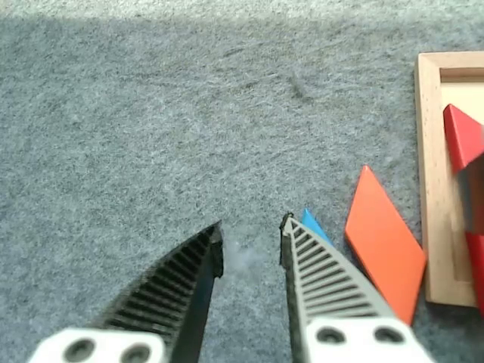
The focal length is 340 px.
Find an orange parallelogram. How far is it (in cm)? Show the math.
Position in the image: (390, 255)
Edges: (360, 262), (409, 230)
Size in the image = sqrt((409 - 360)^2 + (262 - 230)^2) = 59 px
Real size: about 2.5 cm
Distance = focal length * real size / size in the image = 340 * 2.5 / 59 = 14.4 cm
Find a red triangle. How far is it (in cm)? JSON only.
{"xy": [464, 132], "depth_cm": 15.5}
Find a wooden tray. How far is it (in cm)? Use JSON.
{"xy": [448, 77], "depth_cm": 16.9}
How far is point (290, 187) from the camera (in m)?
0.17
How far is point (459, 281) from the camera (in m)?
0.14
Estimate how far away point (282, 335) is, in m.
0.15
